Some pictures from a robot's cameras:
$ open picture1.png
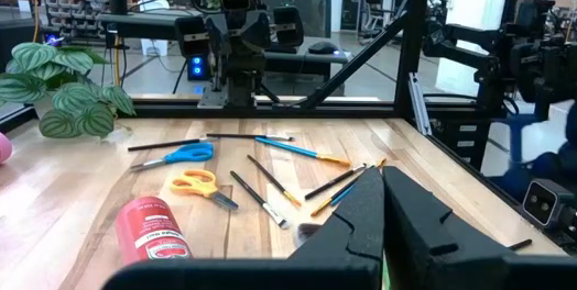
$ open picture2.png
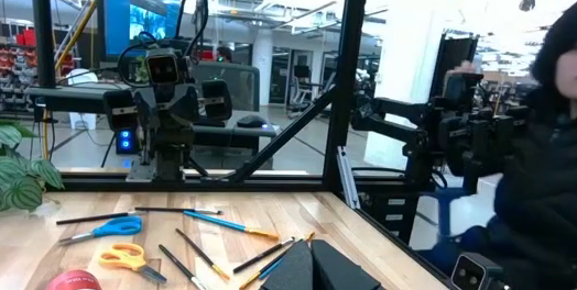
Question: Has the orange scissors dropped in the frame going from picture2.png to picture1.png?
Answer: no

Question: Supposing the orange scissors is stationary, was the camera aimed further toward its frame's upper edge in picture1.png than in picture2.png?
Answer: no

